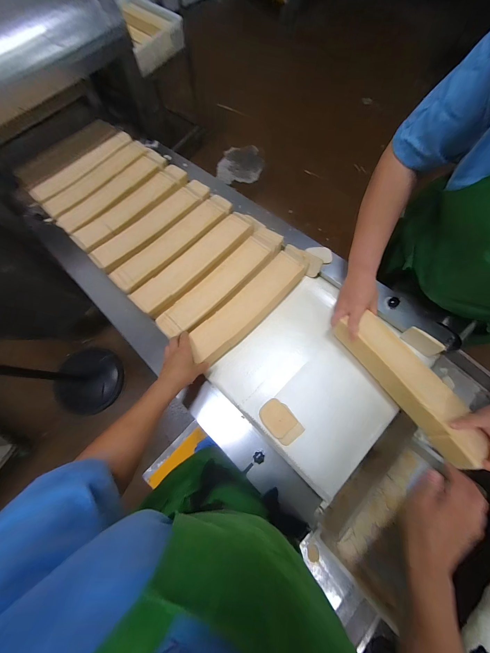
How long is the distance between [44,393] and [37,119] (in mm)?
1299

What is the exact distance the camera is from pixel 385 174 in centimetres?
46.2

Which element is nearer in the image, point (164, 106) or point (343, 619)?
point (343, 619)

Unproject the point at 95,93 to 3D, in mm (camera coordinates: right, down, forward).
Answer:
(-558, -869, 917)

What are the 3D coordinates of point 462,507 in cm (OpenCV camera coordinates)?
(30.6, 25.5, 34.5)

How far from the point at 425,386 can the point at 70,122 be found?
1418 millimetres

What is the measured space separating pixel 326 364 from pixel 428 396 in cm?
19.7

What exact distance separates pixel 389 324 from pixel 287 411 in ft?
1.044

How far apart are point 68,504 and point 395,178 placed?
66.4cm

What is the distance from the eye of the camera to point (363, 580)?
108.6 cm

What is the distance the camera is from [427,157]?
0.420 m

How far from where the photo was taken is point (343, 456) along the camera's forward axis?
0.521 m

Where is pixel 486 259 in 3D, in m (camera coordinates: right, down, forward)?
(0.402, -0.111, 0.409)

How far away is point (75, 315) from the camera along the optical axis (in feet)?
4.698

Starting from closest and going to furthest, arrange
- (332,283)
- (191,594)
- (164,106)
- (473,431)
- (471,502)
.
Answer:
(191,594), (471,502), (473,431), (332,283), (164,106)

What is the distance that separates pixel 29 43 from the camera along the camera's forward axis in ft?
2.109

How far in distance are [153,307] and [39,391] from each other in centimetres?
127.0

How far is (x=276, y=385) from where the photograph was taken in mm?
579

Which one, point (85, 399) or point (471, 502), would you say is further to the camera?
point (85, 399)

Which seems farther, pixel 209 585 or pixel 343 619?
pixel 343 619

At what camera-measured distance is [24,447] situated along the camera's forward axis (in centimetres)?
134.6

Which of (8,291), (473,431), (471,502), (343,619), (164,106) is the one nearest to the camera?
(471,502)

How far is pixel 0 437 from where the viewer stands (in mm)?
1248
